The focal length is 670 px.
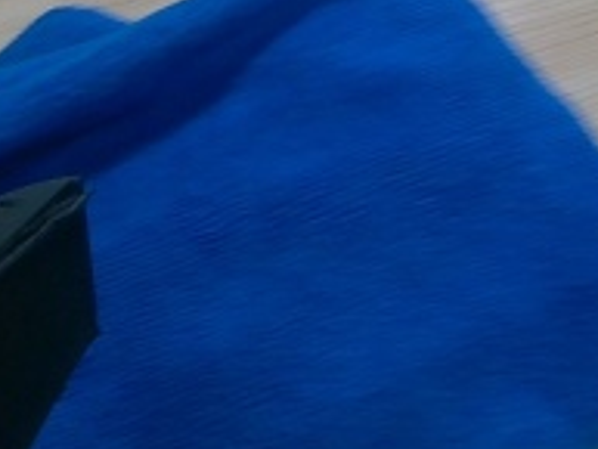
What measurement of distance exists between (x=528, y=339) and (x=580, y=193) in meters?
0.041

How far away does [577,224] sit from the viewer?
0.524 ft

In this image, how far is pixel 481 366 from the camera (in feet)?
0.474

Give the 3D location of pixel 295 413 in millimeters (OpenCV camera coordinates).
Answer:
(-1, 38, 142)

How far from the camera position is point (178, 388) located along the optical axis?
0.146 meters

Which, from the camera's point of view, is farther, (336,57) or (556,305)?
(336,57)

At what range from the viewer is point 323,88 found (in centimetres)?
18.2

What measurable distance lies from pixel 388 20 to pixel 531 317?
0.094 m

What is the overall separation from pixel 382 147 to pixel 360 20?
4.5 cm

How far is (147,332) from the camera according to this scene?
0.153 metres

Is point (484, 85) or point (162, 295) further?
point (484, 85)

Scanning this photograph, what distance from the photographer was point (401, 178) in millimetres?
168

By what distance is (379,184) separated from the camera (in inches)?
6.59

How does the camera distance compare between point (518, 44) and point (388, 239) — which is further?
point (518, 44)

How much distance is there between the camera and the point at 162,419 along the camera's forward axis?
14.3 cm

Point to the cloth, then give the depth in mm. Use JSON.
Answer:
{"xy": [336, 246], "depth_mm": 161}

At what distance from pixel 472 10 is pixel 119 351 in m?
0.138

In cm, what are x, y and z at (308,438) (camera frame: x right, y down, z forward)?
(0.2, 4.3, 13.9)
